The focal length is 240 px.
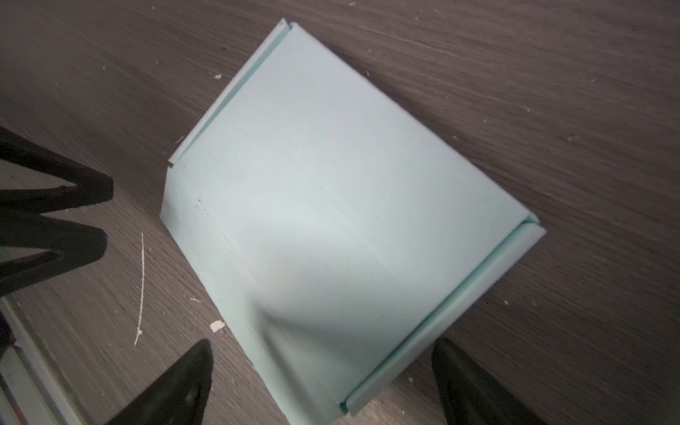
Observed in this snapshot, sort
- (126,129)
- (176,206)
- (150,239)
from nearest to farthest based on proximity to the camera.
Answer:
(176,206) < (150,239) < (126,129)

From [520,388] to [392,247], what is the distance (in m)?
0.09

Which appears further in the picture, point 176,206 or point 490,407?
point 176,206

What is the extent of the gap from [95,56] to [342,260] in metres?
0.32

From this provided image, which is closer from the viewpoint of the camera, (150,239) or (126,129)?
(150,239)

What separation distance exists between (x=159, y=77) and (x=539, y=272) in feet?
1.00

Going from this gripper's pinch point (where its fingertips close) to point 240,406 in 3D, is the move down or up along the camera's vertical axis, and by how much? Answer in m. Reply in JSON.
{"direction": "down", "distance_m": 0.062}

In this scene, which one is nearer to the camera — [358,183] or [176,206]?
[358,183]

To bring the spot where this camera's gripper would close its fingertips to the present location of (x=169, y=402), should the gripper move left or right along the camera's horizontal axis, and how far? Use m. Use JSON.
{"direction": "left", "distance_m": 0.043}

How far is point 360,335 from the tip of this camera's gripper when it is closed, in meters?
0.02

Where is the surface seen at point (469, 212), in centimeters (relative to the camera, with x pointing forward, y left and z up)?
(9.4, -5.7, 0.1)

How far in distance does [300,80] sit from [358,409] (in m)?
0.14

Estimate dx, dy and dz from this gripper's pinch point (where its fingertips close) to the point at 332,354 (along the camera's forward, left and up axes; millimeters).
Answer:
(5, -4, -4)

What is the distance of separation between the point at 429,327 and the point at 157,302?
187mm

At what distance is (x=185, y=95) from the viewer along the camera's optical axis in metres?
0.20

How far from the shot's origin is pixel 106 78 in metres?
0.23

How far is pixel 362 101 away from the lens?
113 mm

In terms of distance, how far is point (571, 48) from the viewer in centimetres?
12.8

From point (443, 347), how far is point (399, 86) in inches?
5.43

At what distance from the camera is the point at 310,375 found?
3.96 inches

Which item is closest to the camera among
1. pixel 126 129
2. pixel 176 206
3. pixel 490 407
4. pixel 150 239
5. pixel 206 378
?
pixel 490 407

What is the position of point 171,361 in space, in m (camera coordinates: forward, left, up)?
(0.168, 0.108, -0.097)

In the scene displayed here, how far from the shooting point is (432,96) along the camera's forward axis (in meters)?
0.14

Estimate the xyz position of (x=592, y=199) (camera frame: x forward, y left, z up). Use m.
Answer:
(0.117, -0.132, 0.007)

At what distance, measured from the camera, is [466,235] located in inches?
3.66

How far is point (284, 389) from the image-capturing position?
4.21 inches

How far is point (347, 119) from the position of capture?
11.4cm
